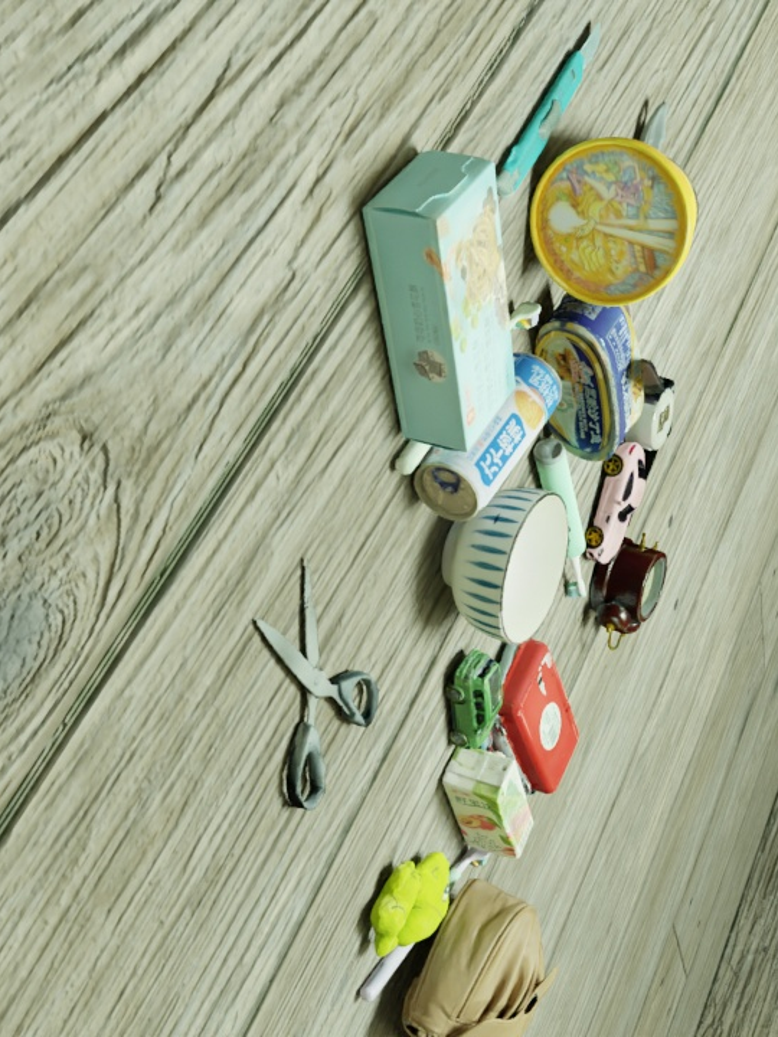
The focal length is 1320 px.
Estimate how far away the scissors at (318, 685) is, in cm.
82.5
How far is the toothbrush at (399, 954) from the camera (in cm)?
109.2
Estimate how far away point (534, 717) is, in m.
1.17
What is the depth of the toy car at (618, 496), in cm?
127.7
